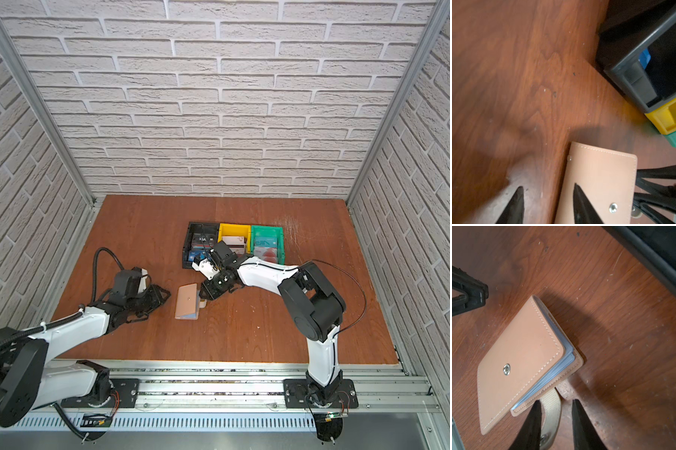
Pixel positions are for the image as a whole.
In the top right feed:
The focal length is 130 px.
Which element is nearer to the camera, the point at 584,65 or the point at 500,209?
the point at 500,209

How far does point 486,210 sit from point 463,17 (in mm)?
121

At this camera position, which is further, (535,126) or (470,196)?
(535,126)

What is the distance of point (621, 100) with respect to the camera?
227 mm

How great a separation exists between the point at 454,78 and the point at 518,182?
8.3 cm

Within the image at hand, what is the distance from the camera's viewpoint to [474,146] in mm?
81

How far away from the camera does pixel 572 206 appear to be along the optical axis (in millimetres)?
123

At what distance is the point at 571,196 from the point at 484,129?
0.319 ft

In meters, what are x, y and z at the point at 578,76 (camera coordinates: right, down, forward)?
(0.016, -0.037, 0.153)

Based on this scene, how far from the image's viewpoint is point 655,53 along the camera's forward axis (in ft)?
0.75

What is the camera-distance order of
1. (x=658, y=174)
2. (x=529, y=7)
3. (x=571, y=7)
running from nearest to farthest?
(x=529, y=7) < (x=571, y=7) < (x=658, y=174)

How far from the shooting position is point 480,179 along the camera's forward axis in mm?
83

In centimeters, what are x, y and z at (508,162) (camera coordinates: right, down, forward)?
(-4.3, 3.7, 9.7)

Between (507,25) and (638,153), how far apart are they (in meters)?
0.31

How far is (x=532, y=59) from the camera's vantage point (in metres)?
0.11

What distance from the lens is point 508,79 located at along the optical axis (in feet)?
0.32

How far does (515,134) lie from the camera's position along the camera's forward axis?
101 millimetres

